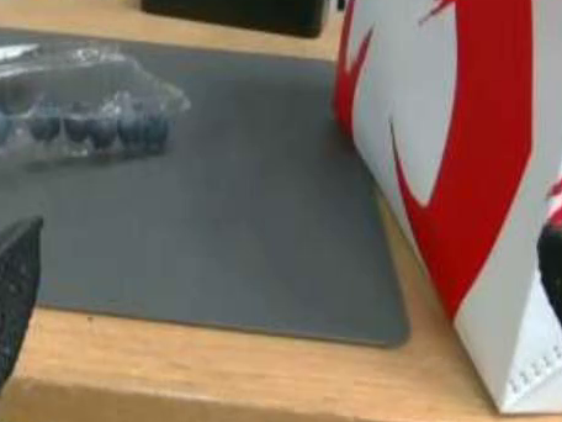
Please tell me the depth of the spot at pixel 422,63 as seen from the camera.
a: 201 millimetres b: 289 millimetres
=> b
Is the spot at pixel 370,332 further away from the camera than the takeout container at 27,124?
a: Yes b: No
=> b
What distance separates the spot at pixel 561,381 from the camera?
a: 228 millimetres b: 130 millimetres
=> a
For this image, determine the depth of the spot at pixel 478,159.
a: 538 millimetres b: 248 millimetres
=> b
